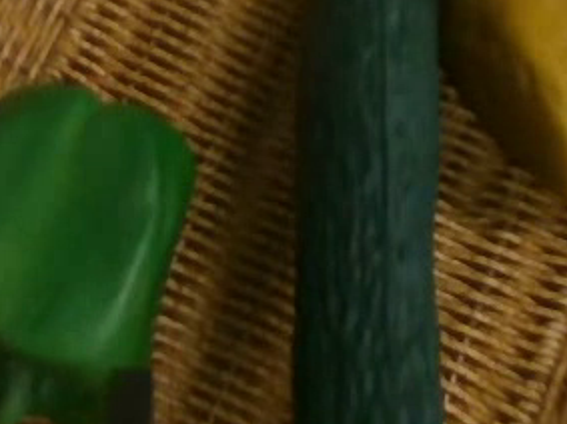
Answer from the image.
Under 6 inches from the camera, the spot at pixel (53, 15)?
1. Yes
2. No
2.
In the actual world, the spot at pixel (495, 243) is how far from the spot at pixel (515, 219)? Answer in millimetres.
9 millimetres.
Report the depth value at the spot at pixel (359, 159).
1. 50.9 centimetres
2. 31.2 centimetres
2.
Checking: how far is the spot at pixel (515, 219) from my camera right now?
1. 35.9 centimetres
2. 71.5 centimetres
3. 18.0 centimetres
1.
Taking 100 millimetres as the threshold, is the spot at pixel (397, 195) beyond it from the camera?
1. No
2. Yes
2.
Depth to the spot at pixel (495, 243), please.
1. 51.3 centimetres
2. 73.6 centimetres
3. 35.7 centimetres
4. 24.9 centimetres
3.
